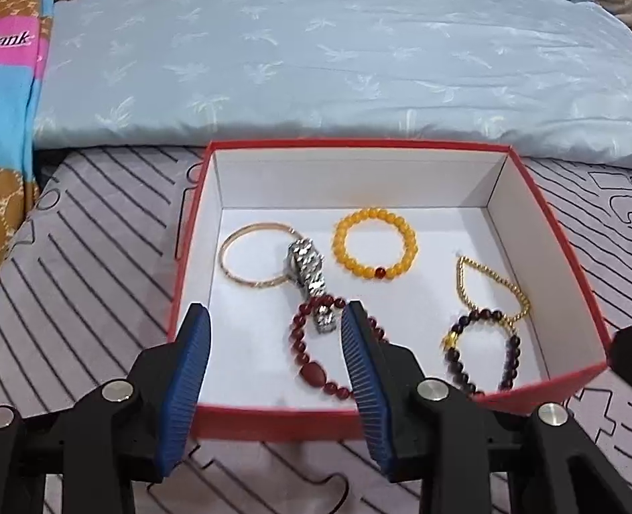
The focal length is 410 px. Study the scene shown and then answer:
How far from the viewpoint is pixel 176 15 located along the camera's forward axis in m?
0.482

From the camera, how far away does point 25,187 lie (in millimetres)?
319

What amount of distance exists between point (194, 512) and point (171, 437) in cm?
15.0

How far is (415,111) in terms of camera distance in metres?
0.357

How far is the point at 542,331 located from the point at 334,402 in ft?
0.489

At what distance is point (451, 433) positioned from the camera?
70 millimetres

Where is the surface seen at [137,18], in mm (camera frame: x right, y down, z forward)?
(-253, -339, 479)

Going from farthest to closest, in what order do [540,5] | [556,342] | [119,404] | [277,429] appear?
[540,5], [556,342], [277,429], [119,404]

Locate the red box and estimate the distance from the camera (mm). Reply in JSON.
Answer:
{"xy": [285, 424], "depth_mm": 175}

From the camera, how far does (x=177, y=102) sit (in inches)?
13.52

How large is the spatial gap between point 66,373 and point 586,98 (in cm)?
62.3

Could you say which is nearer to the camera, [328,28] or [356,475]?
[356,475]

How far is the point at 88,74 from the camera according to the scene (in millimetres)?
375

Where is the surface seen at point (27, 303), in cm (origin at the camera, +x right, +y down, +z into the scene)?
(-20.4, 4.0, 24.2)

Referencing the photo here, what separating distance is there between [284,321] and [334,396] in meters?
0.058

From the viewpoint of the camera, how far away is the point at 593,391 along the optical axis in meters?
0.230

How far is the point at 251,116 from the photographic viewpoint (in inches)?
13.28

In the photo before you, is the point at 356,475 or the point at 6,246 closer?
the point at 356,475
